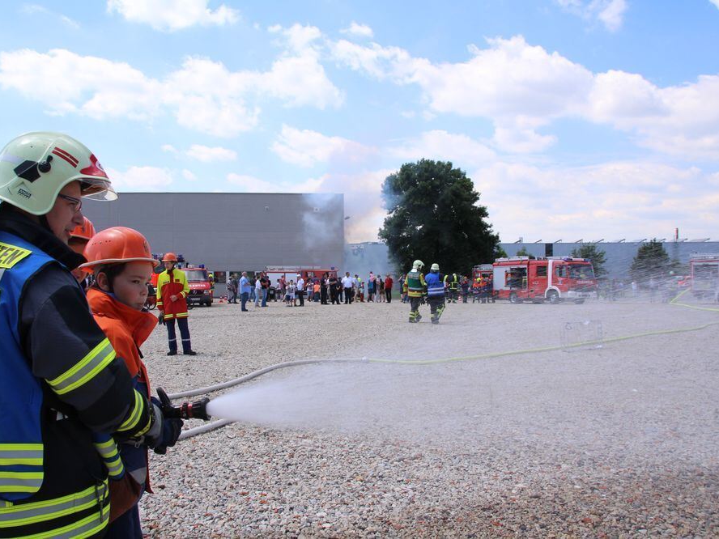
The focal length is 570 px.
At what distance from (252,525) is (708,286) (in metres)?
19.9

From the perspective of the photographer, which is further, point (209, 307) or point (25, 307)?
point (209, 307)

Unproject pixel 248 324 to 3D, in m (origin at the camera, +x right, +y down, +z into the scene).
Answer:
(-3.19, 1.59, 16.41)

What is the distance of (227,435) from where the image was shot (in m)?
4.98

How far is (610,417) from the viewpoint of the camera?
5318 millimetres

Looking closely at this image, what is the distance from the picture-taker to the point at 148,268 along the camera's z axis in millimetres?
2546

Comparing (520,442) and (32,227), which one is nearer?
(32,227)

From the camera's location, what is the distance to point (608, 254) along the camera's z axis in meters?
65.8

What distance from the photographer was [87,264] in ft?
7.89

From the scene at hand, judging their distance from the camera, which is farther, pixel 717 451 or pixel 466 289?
pixel 466 289

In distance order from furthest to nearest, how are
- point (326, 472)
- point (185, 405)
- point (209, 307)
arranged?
point (209, 307) → point (326, 472) → point (185, 405)

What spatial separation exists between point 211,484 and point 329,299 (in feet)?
105

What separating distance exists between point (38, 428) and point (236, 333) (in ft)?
41.7

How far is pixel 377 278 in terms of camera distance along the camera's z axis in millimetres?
35209

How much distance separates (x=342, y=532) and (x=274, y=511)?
0.51m

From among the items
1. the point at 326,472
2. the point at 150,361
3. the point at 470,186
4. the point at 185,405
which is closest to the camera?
the point at 185,405

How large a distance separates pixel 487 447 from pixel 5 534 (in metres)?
3.67

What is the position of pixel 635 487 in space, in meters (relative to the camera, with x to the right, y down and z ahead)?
(1.76, 1.39, 3.69)

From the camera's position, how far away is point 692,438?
4683 mm

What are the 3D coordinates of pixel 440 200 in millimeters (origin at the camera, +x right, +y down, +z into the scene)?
(7152, -6151, 51086)

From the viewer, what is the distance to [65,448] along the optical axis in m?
1.47

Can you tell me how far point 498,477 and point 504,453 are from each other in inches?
18.4

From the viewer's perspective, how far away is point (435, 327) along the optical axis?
1471 centimetres
